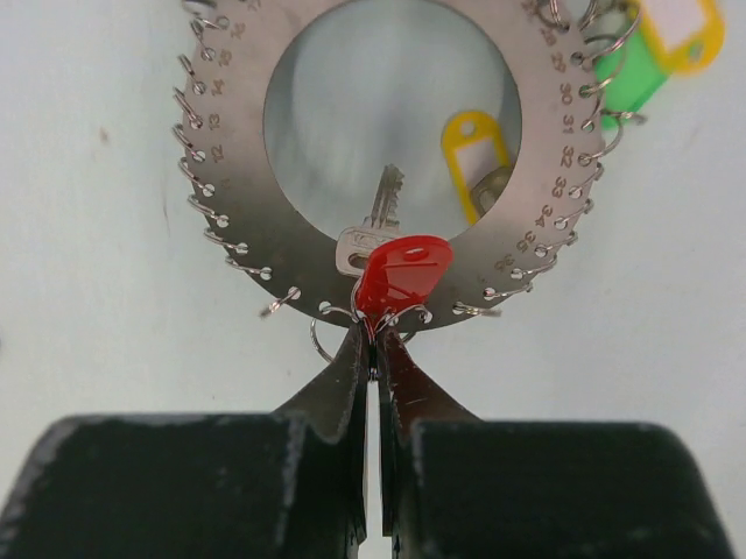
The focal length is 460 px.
### If the yellow tag @ (472, 144) were pushed straight away from the silver key @ (358, 241), which way would it move from the camera's view, right or left?
right

### If the yellow tag @ (472, 144) were turned to face the silver key @ (358, 241), would it be facing to the left or right in the photo?
left

